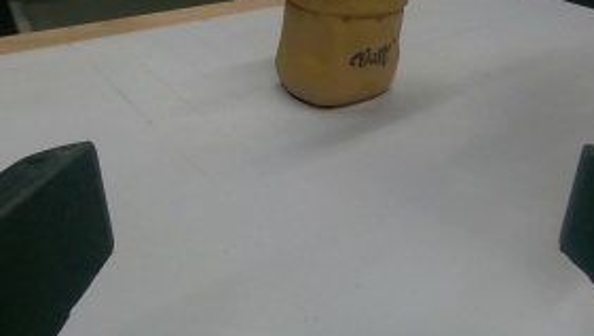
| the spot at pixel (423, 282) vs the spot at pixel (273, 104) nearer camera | The spot at pixel (423, 282). |
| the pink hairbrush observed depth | No pink hairbrush in this image. |
